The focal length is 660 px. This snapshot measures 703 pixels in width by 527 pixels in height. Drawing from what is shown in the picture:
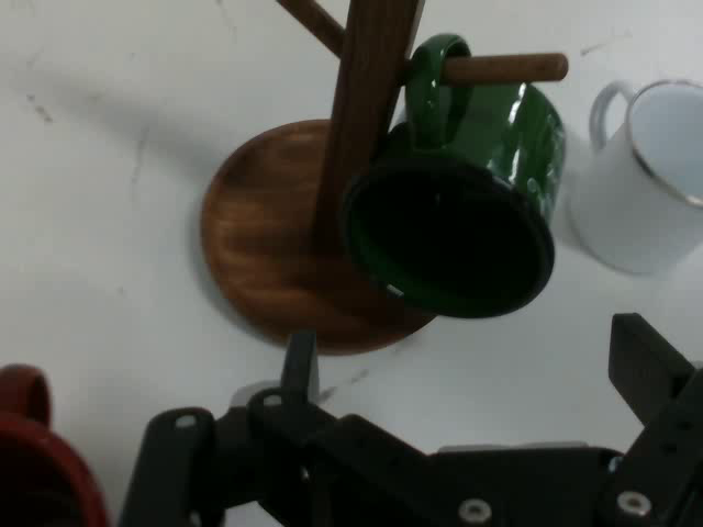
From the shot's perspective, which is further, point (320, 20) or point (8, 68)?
point (8, 68)

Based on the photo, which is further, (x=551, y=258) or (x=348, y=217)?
(x=348, y=217)

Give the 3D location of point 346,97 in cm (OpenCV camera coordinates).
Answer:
(-0.2, -6.7, 27.0)

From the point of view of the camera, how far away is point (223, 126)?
1.308ft

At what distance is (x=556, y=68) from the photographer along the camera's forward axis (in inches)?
9.05

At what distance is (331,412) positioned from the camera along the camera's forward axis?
1.070 feet

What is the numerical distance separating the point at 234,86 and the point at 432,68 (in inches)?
7.98

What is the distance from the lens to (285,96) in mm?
418

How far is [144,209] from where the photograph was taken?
14.29 inches

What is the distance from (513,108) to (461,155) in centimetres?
3.7

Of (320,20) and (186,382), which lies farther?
(186,382)

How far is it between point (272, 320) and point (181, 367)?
0.050 meters

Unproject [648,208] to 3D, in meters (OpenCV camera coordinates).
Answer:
(0.155, -0.029, 0.351)

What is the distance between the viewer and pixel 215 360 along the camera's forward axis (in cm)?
32.9

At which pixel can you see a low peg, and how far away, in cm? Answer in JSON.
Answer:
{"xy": [501, 69], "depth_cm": 23.8}

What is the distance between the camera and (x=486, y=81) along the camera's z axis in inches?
9.56

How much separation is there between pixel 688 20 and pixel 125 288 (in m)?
0.465

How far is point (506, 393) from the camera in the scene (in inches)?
13.72
